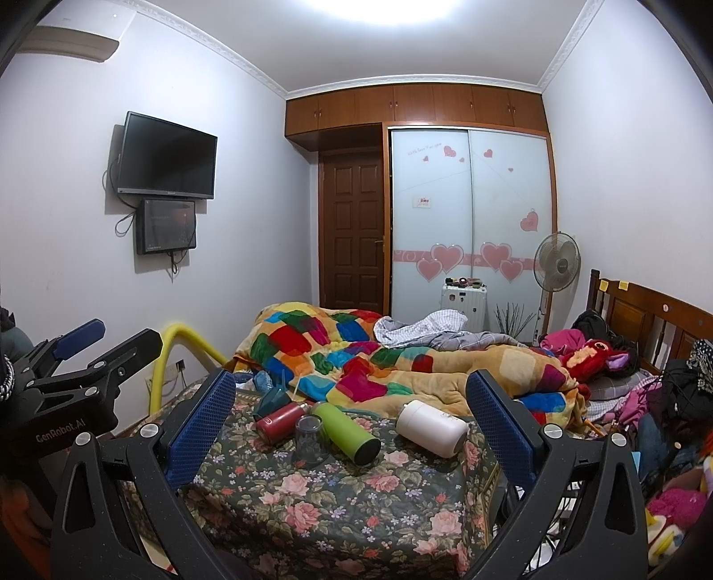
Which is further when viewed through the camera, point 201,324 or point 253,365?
point 201,324

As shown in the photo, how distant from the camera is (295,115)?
7.737 feet

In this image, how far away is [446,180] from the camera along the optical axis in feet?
6.988

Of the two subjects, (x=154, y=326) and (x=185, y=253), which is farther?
(x=185, y=253)

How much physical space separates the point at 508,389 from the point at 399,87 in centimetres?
256.4

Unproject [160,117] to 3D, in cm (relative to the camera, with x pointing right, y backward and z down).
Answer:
(-109.0, -107.3, -103.7)

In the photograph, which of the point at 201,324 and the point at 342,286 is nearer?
the point at 201,324

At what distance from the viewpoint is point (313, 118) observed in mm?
2317

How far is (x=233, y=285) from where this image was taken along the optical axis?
1969mm

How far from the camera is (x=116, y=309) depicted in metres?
1.029

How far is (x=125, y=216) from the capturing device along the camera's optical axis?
103.2 cm

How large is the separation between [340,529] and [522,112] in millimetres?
2921

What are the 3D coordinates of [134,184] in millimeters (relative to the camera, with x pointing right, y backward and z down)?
(-1060, -981, -552)

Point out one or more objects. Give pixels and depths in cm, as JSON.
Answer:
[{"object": "white cup", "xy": [430, 428], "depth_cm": 47.1}, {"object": "floral-cloth table", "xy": [339, 513], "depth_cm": 35.5}, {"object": "fan", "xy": [557, 263], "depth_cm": 149.2}, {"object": "dark teal cup", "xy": [270, 399], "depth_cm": 59.9}, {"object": "green bottle", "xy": [348, 431], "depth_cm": 49.3}, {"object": "red bottle", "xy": [279, 422], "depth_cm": 53.4}]

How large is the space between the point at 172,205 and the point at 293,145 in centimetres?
182.7

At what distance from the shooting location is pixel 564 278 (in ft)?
4.921

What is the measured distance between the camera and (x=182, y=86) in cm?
112.9

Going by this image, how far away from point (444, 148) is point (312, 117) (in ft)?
4.303
